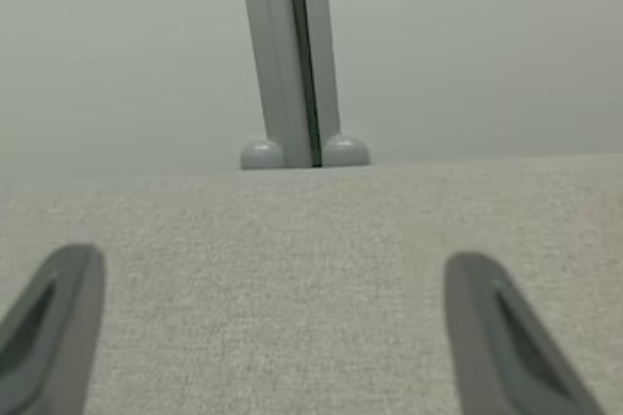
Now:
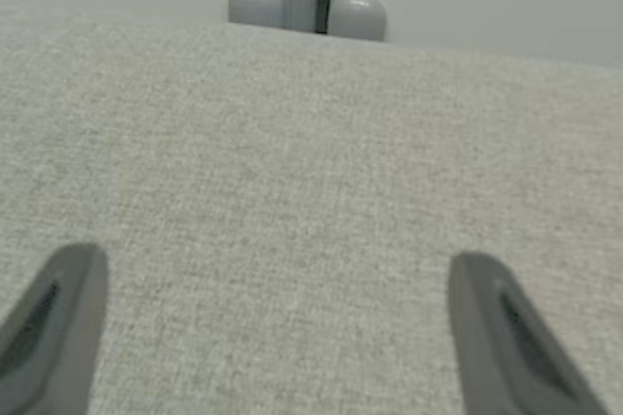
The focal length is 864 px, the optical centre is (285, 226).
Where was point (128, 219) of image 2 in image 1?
[193, 294]
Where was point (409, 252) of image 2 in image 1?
[372, 286]
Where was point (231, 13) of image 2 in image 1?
[243, 164]
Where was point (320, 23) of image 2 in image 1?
[315, 163]
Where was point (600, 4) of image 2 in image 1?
[535, 113]
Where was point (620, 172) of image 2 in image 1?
[510, 220]
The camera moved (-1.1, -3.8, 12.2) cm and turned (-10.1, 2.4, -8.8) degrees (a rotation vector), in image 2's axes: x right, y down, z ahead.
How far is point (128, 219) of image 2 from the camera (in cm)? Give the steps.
Same point in image 1: (193, 294)
Lens distortion: small
Corrected for the turn = (193, 294) rotated by (10.1, -2.4, 8.8) degrees = (158, 124)
Shift in y = 124 - 219 = -95 px
Pixels from centre = 124 - 226 = -102 px
Depth = (focal length * move down - pixels from centre * move ahead) / shift = (864 * (-3.8) - (-102) * 12.2) / (-95) = (-3283.2 - (-1244.4)) / (-95) = -2038.8 / (-95) = 21.5 cm
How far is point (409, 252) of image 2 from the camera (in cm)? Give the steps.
Same point in image 1: (372, 286)
Lens distortion: small
Corrected for the turn = (372, 286) rotated by (10.1, -2.4, 8.8) degrees = (337, 144)
Shift in y = 144 - 252 = -108 px
Pixels from centre = 144 - 226 = -82 px
Depth = (focal length * move down - pixels from centre * move ahead) / shift = (864 * (-3.8) - (-82) * 12.2) / (-108) = (-3283.2 - (-1000.4)) / (-108) = -2282.8 / (-108) = 21.1 cm
